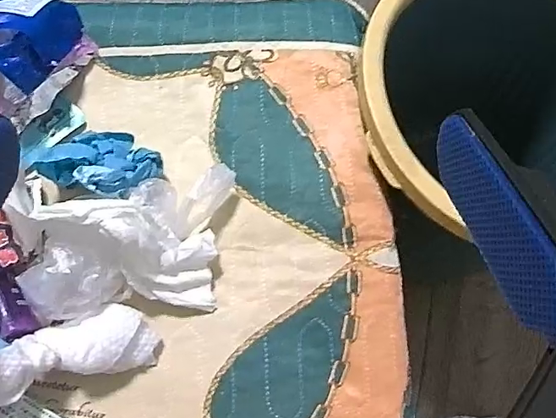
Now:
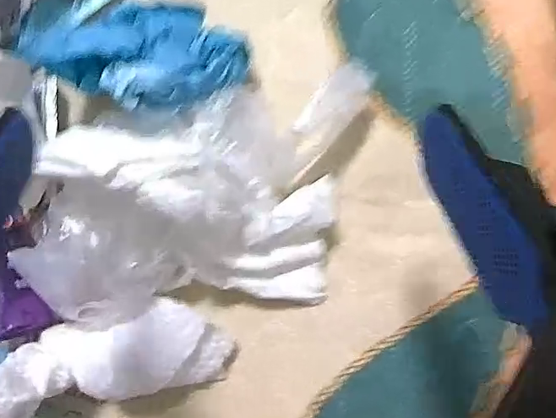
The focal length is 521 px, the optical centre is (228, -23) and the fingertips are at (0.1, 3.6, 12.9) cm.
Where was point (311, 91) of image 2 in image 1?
[199, 178]
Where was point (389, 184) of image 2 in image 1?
[252, 238]
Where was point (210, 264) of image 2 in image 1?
[142, 278]
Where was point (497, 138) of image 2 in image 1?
[322, 208]
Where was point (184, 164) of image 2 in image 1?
[126, 210]
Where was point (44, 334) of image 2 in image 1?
[37, 331]
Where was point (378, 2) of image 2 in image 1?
[243, 130]
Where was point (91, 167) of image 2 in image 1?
[73, 212]
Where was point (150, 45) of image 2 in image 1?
[102, 156]
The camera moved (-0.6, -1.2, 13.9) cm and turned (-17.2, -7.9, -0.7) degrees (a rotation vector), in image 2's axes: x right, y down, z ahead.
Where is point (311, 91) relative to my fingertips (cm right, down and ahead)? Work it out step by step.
Match in image 1: (199, 178)
Lens distortion: too large to triangulate
Depth: about 20.5 cm
Right of the camera = (x - centre x) * depth / focal length = (311 - 228) * 20.5 / 521 = 3.3 cm
Down from the camera = (y - centre y) * depth / focal length = (91 - (-23)) * 20.5 / 521 = 4.5 cm
From the fingertips = (right, down, depth) - fingertips = (3.3, 4.5, 20.5) - (0.1, 3.6, 12.9) = (3.2, 0.9, 7.6) cm
Between the fingers? no
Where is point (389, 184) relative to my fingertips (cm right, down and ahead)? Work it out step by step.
Match in image 1: (252, 238)
Lens distortion: too large to triangulate
Depth: about 18.1 cm
Right of the camera: about 6.1 cm
Down from the camera: about 7.9 cm
From the fingertips = (right, down, depth) - fingertips = (6.1, 7.9, 18.1) - (0.1, 3.6, 12.9) = (6.0, 4.3, 5.2) cm
Between the fingers? no
